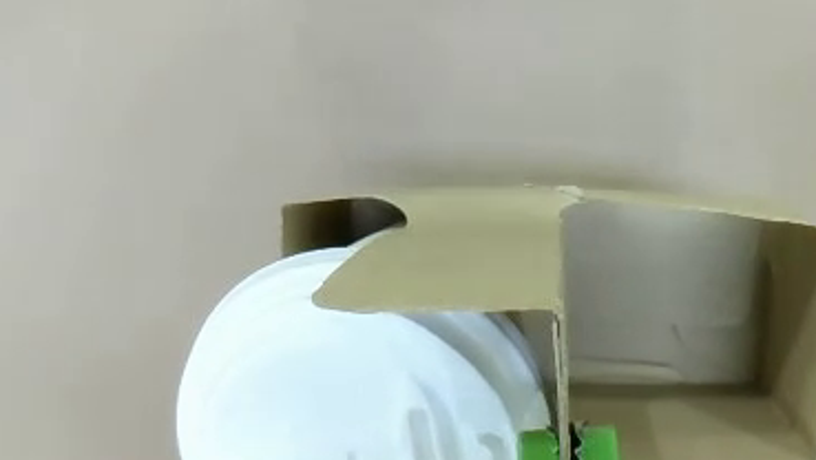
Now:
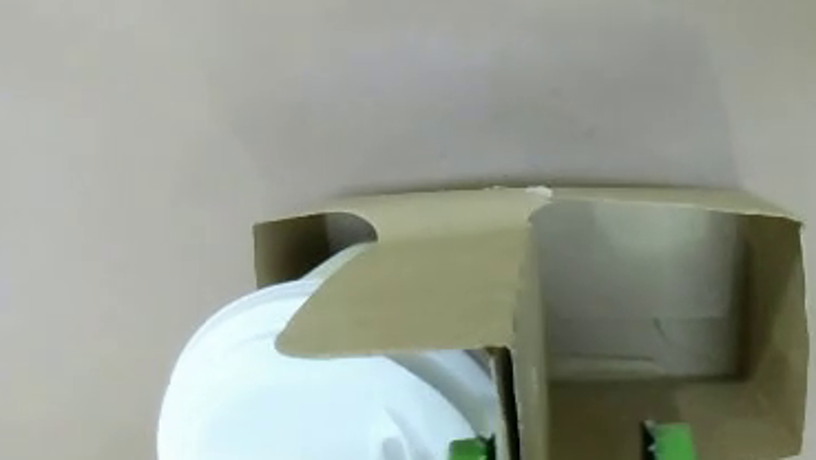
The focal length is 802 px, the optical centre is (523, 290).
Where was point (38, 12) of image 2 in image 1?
[344, 48]
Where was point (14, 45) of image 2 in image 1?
[314, 70]
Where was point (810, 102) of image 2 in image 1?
out of view
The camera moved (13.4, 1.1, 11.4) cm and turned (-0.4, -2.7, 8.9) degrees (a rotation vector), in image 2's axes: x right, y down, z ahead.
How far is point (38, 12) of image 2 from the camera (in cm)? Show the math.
Same point in image 1: (344, 48)
Lens distortion: too large to triangulate
Estimated depth ~ 32.2 cm
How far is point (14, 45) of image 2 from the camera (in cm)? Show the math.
Same point in image 1: (314, 70)
Lens distortion: too large to triangulate
Estimated depth ~ 32.5 cm
